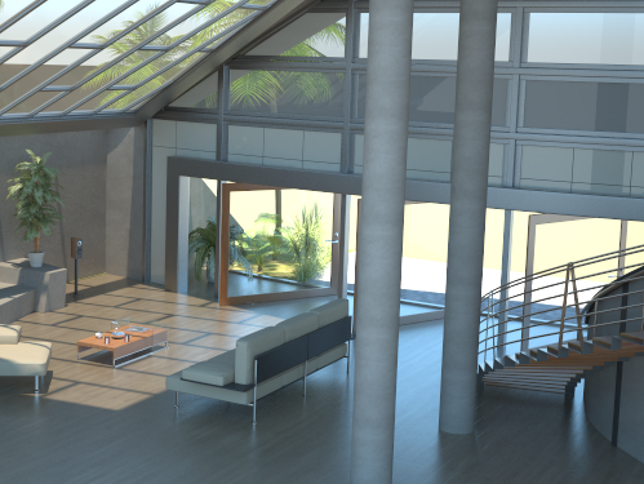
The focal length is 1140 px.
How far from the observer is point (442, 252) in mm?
17811

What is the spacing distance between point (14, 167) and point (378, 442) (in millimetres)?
9852

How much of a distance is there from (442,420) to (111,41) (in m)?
6.37

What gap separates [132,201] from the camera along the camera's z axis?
19.9 metres

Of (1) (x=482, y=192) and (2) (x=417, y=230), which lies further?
(2) (x=417, y=230)

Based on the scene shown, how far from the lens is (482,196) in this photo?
12.1 m

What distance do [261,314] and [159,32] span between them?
4.87 meters

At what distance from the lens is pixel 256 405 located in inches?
517

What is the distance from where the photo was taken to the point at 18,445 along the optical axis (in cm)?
1143

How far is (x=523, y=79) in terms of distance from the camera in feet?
51.6

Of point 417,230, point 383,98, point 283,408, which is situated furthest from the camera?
point 417,230

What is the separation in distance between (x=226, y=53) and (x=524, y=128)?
4.68m

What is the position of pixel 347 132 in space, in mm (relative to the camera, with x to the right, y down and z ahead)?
(379, -1633, 17059)

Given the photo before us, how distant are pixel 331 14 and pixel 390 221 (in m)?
7.74

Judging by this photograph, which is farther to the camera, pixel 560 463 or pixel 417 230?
pixel 417 230

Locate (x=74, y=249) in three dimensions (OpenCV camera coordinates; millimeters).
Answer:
(-4016, 127, 18331)

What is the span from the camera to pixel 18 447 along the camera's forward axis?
11387 millimetres

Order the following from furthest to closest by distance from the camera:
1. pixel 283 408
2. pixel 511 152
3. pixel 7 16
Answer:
pixel 511 152 > pixel 283 408 > pixel 7 16

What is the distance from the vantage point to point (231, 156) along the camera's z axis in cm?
1841

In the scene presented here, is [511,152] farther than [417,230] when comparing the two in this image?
No

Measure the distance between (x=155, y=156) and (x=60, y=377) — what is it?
6.44 metres

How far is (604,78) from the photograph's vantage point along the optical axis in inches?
602

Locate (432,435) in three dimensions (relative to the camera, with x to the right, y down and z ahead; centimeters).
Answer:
(117, 206, 1240)
